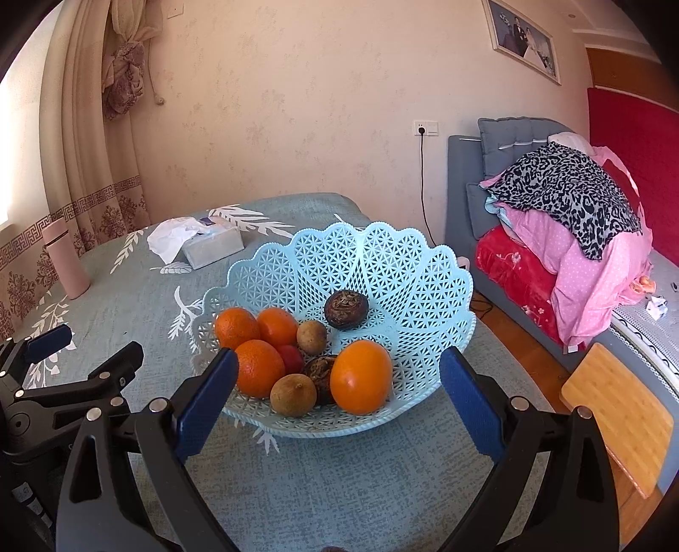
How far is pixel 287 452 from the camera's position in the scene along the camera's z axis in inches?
5.55

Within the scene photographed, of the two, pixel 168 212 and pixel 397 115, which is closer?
pixel 168 212

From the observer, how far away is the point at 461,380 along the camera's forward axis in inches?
3.35

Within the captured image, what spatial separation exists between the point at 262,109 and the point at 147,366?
1.214 m

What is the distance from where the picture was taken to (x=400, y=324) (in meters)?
0.220

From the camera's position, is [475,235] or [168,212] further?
[475,235]

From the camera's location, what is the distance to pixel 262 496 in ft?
0.369

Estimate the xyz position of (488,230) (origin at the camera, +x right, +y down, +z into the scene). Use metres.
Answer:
(0.865, -0.276, 1.293)

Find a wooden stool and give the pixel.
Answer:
[615,407]

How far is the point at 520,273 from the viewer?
41.34 inches

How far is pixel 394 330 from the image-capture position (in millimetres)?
219

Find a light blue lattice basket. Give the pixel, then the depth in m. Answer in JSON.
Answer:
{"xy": [382, 259], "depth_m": 0.262}

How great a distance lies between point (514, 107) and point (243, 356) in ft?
7.353

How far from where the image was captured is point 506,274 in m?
1.148

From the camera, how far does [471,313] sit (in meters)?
0.143

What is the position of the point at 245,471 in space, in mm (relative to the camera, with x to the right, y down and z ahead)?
(-59, 124, 127)

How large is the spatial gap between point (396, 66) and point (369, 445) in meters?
1.577

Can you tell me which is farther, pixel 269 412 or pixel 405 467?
pixel 269 412

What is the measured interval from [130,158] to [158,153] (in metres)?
0.149
